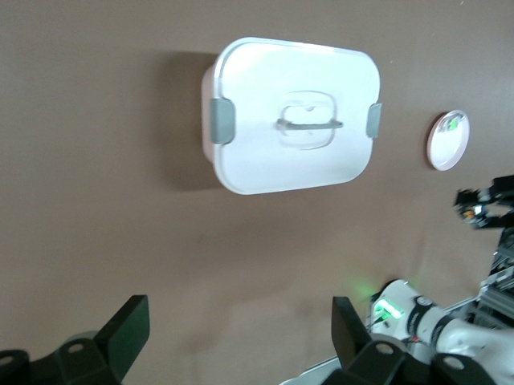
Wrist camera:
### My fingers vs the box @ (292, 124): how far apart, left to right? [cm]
Right 6.4cm

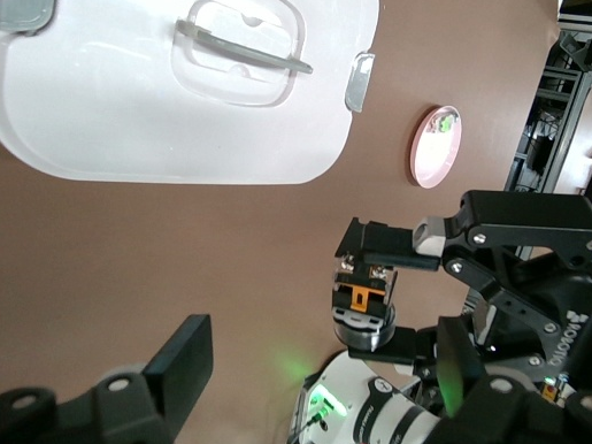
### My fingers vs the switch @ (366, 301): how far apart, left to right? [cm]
Right 1.7cm

